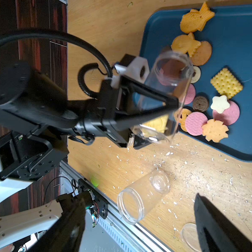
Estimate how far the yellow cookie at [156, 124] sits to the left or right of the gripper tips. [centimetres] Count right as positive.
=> +2.3
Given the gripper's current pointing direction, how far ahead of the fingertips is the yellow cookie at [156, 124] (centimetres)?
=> 10.1
